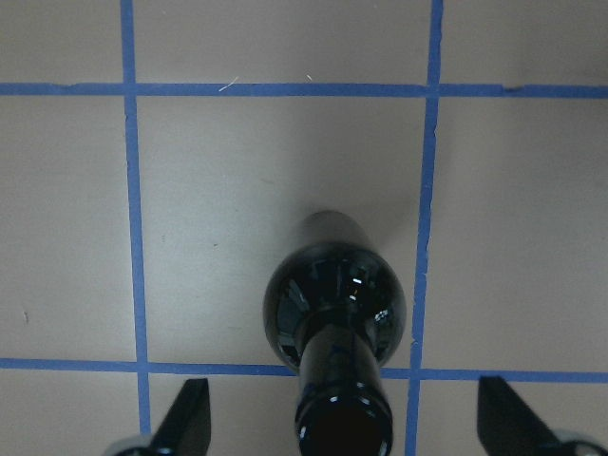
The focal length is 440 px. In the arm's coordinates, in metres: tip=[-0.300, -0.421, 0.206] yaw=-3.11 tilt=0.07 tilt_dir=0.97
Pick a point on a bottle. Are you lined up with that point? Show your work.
Bottle: pixel (334, 303)
Going straight down, the gripper lands at: (331, 257)
Error right in the picture ≈ -0.001 m
Error up in the picture ≈ 0.019 m (measured in the arm's xy plane; from this camera angle, the point appears below the landing spot)
Picture right, in the arm's axes = (cos(yaw), sin(yaw)) = (cos(-3.11), sin(-3.11)) = (-1.000, -0.032)
Picture up, in the arm's axes = (-sin(yaw), cos(yaw)) = (0.032, -1.000)
Move = error right · picture right + error up · picture up = -0.001 · (-1.000, -0.032) + 0.019 · (0.032, -1.000) = (0.002, -0.019) m
Goal = tip + move = (-0.300, -0.421) + (0.002, -0.019) = (-0.298, -0.440) m
Distance to move = √(0.002² + (-0.019)²) = 0.019 m
Lined up (within 0.02 m)? 0.019 < 0.02, so yes
